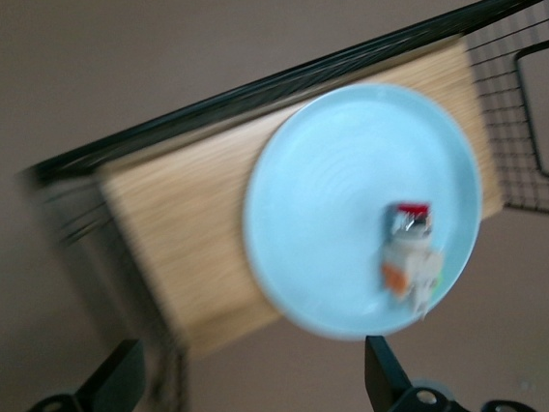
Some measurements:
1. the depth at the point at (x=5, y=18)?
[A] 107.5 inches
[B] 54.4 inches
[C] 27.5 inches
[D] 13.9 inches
D
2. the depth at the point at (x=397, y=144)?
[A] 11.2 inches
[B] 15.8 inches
A
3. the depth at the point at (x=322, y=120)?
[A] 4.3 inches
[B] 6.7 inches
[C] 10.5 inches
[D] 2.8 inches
C
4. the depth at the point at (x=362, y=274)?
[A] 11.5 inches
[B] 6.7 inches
A
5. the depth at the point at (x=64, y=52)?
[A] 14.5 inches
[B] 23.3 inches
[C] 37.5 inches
A
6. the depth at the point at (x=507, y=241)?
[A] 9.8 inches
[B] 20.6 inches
B
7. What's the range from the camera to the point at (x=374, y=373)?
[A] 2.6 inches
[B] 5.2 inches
B
